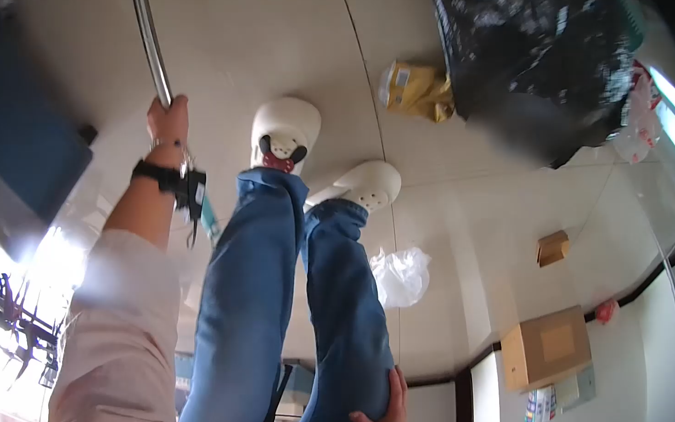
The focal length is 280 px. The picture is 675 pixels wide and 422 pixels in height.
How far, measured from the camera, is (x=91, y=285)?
15.1cm

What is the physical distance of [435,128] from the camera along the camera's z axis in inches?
19.45

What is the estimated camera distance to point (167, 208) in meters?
0.279

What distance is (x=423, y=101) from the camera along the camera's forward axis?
0.449 meters

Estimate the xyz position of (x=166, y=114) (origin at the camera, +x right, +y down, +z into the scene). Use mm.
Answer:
(-217, -134, 306)

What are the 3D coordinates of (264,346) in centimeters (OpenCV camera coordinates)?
(-8.5, 16.4, 30.6)

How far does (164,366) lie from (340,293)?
0.330 metres

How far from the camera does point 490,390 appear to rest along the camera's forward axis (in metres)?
1.409

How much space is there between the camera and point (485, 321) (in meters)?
1.744

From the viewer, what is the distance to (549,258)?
75.2 centimetres

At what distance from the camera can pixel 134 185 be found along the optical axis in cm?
25.0

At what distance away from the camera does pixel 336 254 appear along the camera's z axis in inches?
19.94

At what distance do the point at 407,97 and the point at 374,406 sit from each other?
48.2 centimetres

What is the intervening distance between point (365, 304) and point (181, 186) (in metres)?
0.328

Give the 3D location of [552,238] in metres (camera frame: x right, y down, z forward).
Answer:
(0.732, 0.066, 0.737)
